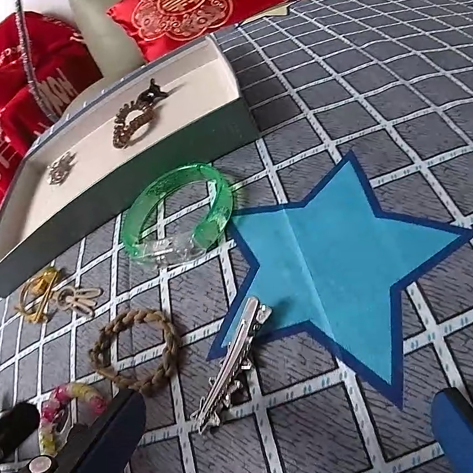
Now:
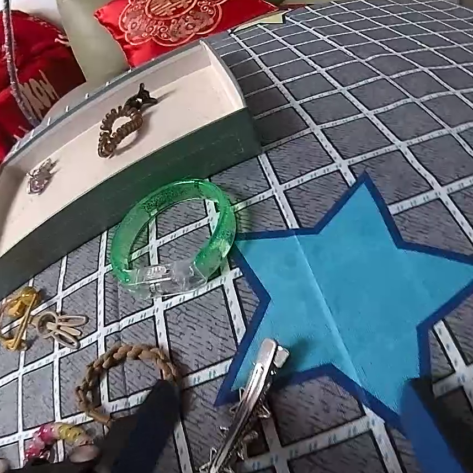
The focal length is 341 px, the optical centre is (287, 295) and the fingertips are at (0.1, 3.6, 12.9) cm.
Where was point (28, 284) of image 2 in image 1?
[51, 264]
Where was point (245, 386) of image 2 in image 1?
[232, 342]
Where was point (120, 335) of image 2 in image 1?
[130, 303]
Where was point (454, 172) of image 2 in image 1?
[436, 147]
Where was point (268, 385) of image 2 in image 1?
[250, 341]
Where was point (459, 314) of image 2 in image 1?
[432, 276]
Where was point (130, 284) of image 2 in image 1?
[138, 257]
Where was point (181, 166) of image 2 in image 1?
[185, 153]
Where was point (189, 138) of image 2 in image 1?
[191, 127]
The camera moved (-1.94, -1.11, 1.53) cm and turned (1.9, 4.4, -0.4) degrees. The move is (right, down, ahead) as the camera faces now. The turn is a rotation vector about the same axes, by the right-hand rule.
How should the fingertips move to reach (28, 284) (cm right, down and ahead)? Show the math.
Match in image 1: (51, 264)
Lens distortion: too large to triangulate
Estimated depth ≈ 20.6 cm
Right of the camera ≈ -19.8 cm
Down from the camera ≈ -0.8 cm
From the fingertips = (right, down, depth) - fingertips = (-19.8, -0.8, 20.6) - (0.1, 3.6, 12.9) = (-19.9, -4.4, 7.7) cm
Between the fingers? no
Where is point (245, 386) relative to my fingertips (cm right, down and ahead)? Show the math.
Match in image 1: (232, 342)
Lens distortion: small
Without the rotation = (232, 342) rotated by (-1.9, -4.4, 0.4) degrees = (204, 354)
Shift in x = 204 - 245 = -41 px
Pixels from centre = 204 - 287 = -83 px
Depth = (focal length · move right - pixels from centre · move ahead) / shift = (341 · (-1.94) - (-83) · 1.53) / (-41) = (-661.54 - (-126.99)) / (-41) = -534.55 / (-41) = 13.0 cm
Right of the camera = (x - centre x) · depth / focal length = (245 - 287) · 13.0 / 341 = -1.6 cm
Down from the camera = (y - centre y) · depth / focal length = (386 - 295) · 13.0 / 341 = 3.5 cm
From the fingertips = (right, down, depth) - fingertips = (-1.6, 3.5, 13.0) - (0.1, 3.6, 12.9) = (-1.7, -0.1, 0.1) cm
Between the fingers? yes
